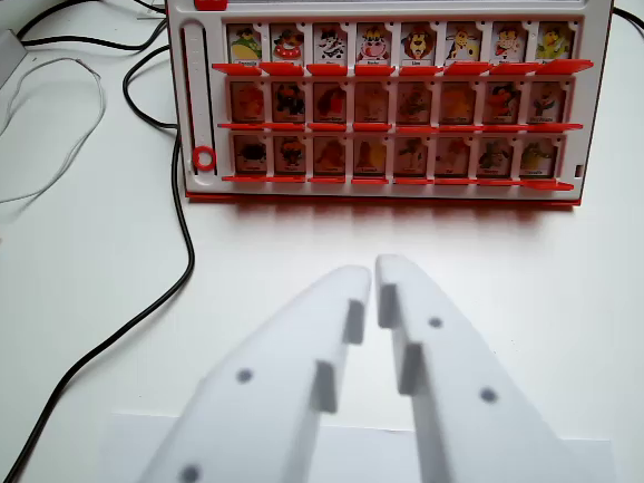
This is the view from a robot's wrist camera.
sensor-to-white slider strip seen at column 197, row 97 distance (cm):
28.9
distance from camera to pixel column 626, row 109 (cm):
33.2
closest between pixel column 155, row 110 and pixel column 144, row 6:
pixel column 155, row 110
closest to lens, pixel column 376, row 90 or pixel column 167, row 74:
pixel column 376, row 90
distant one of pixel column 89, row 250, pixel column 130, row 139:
pixel column 130, row 139
